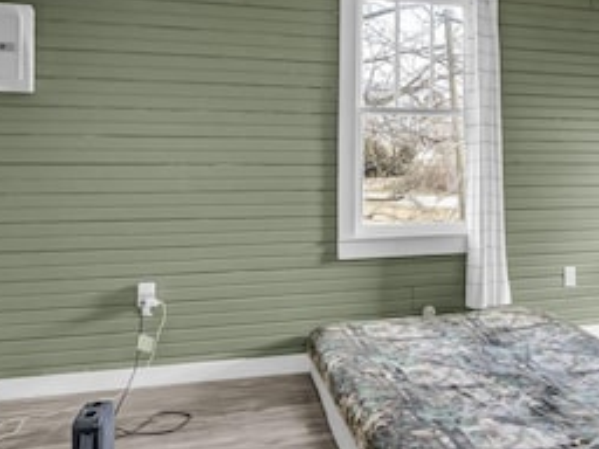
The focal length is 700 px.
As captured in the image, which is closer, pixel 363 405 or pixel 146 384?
pixel 363 405

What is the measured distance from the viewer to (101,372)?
3976 millimetres

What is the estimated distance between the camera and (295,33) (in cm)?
395

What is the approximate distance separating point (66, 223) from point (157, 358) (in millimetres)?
853

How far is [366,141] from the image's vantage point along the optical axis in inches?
162

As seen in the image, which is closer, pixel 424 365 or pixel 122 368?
pixel 424 365

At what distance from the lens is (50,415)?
12.1 ft

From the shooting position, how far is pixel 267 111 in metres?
3.98

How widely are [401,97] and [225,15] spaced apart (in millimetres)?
1103

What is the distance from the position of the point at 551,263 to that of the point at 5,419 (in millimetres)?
3077

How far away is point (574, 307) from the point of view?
4393 millimetres

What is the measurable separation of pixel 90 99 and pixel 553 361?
8.77 ft

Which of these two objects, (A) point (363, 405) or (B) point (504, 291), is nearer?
(A) point (363, 405)

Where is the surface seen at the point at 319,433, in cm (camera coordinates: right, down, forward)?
(12, 92, 325)

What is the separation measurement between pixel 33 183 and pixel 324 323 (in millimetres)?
1682

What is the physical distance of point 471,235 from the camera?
4.06 metres

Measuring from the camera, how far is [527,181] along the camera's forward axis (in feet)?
13.9

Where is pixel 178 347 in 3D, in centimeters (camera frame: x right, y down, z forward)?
(-60, 64, 403)

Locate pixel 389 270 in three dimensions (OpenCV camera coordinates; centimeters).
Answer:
(56, 27, 418)

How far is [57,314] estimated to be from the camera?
393 cm

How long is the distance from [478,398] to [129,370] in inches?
77.4
